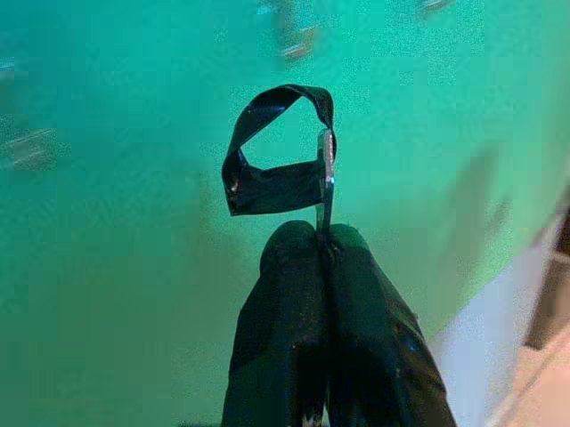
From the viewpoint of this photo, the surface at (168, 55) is 0.11 meters away.
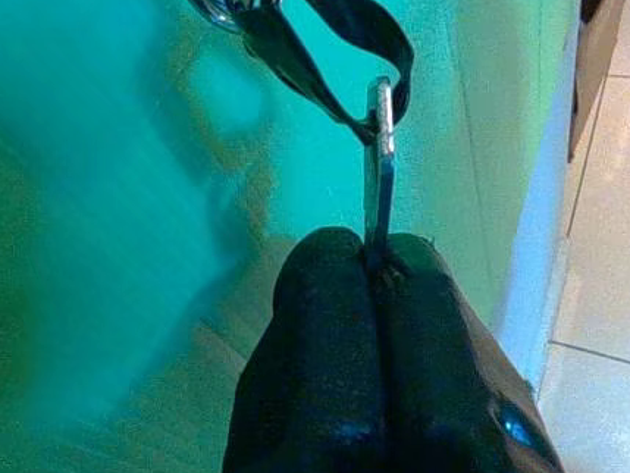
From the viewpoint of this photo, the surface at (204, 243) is 0.10 meters away.
